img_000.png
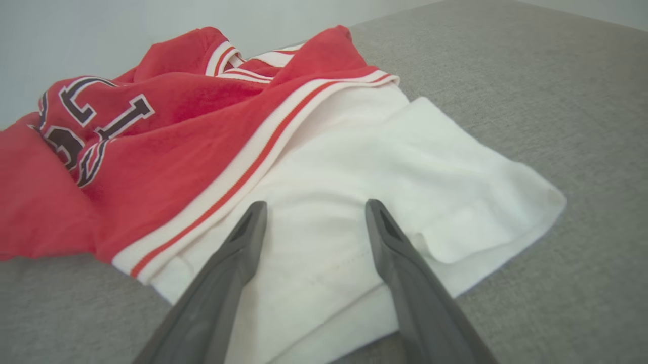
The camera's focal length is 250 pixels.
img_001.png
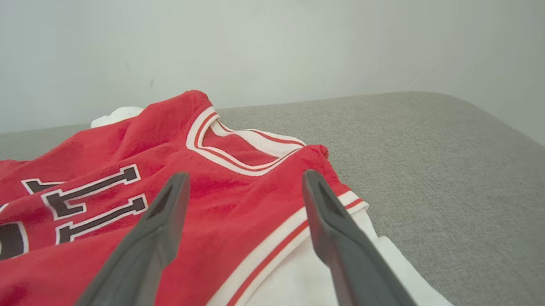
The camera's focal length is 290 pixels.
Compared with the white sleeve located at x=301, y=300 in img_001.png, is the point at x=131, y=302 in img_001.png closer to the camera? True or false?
true
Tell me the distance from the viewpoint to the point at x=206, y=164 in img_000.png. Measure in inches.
5.1 inches
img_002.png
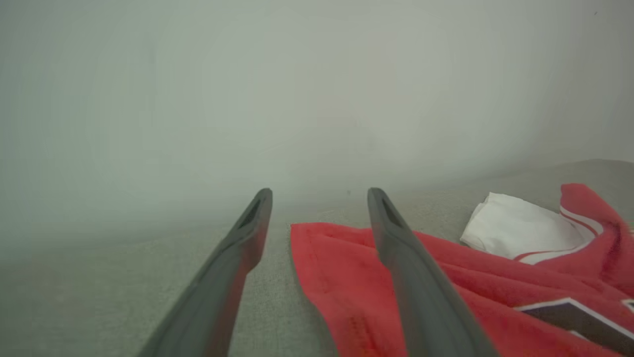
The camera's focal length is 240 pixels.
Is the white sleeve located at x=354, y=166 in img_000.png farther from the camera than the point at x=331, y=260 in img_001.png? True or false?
true
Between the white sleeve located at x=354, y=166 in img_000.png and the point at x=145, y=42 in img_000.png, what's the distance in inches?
20.2 inches
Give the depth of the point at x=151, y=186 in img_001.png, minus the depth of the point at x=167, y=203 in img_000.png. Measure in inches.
3.4 inches
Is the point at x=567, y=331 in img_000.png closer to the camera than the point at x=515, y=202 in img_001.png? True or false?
true
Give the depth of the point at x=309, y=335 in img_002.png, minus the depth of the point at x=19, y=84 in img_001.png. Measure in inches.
-14.0 inches
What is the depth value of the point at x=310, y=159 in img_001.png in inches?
8.5 inches
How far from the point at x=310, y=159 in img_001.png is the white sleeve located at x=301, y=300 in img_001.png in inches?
3.9 inches
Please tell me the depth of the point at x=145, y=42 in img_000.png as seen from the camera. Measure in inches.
16.4 inches
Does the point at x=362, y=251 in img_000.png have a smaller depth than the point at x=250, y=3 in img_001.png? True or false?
true
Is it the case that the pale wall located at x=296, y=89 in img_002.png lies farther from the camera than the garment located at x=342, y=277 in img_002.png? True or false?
true
